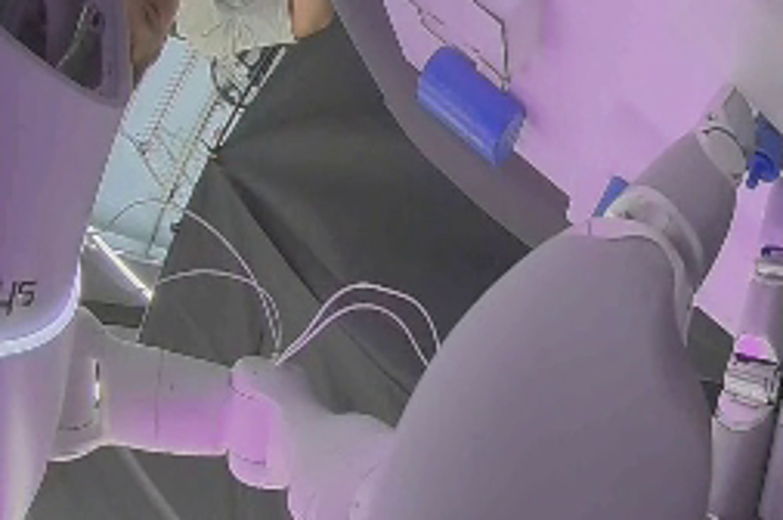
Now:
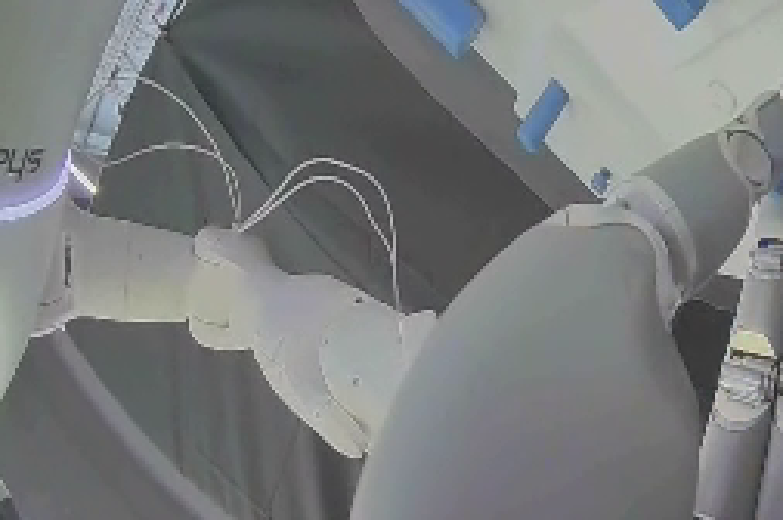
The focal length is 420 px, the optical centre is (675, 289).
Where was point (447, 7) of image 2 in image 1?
[478, 104]
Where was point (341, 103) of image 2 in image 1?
[392, 221]
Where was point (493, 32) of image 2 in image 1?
[537, 127]
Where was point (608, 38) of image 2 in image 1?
[697, 110]
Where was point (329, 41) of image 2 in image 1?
[376, 160]
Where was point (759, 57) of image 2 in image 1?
out of view
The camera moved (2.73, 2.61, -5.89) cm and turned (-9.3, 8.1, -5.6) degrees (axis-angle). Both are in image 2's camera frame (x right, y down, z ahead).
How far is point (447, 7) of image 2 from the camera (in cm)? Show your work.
Same point in image 1: (478, 104)
Lens distortion: too large to triangulate
Depth ≈ 24.1 cm
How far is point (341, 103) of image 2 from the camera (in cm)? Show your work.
Same point in image 1: (392, 221)
Lens distortion: too large to triangulate
Depth ≈ 93.5 cm
